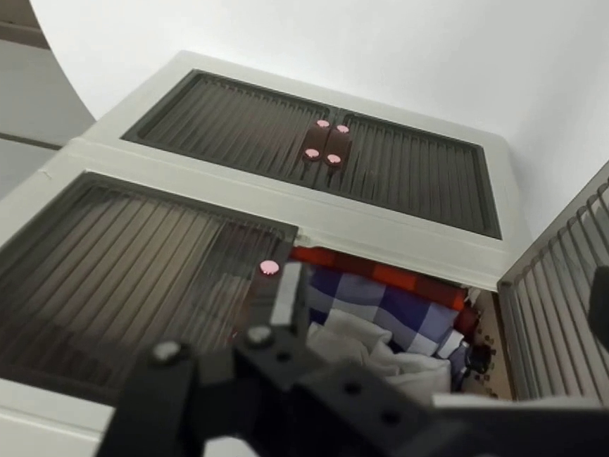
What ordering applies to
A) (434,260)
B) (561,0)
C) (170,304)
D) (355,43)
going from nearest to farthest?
(170,304) → (434,260) → (561,0) → (355,43)

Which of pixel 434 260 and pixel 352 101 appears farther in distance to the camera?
pixel 352 101

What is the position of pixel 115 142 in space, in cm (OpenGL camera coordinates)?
(-18.1, 8.3, -51.5)

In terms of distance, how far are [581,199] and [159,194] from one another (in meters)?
0.357

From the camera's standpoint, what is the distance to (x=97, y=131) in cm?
53.0

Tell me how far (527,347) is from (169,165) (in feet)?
1.172

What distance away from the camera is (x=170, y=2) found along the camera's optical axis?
68.9 cm

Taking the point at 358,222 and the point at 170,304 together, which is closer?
the point at 170,304

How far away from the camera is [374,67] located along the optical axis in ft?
2.234

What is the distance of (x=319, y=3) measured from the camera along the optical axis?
0.647 m

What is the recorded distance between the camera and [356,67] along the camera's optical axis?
68.6 cm

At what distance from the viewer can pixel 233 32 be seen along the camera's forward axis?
2.277ft

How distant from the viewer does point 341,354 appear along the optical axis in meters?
0.525

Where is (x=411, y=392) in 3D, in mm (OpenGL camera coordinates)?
(99, -152, -473)

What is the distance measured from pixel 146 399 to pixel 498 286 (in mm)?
410

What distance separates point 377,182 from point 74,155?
11.61 inches

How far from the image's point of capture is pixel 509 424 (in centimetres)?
9.0

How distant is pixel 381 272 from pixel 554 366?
16.7 centimetres

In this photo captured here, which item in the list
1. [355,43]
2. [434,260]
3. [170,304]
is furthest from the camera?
[355,43]

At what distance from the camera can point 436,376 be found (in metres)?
0.471

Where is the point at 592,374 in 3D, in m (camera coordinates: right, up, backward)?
(0.194, -0.098, -0.333)

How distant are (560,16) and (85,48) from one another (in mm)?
635

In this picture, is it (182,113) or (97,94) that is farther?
(97,94)
